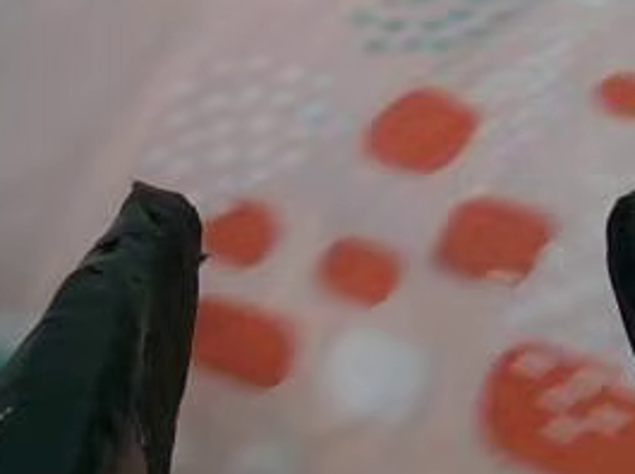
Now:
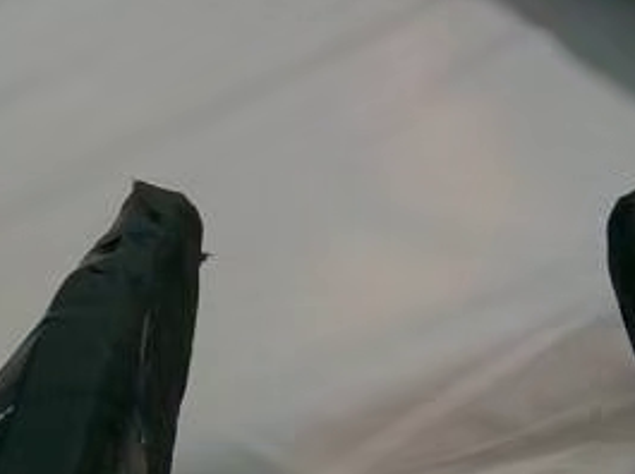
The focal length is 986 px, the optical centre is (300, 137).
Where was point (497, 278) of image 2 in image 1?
out of view
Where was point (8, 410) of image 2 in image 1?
on the gripper
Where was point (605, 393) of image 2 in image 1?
out of view
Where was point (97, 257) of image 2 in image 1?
on the gripper
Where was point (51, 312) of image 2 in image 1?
on the gripper
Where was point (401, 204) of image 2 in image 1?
out of view
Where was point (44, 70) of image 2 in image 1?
out of view
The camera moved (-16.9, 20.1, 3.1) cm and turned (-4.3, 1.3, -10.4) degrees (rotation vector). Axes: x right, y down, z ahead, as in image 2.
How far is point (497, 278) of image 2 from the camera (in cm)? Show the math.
Same point in image 1: out of view, so can't triangulate
Estimated depth ~ 30.2 cm
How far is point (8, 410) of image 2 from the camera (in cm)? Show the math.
Same point in image 1: it moves with the camera, so can't triangulate
Estimated depth ~ 7.2 cm
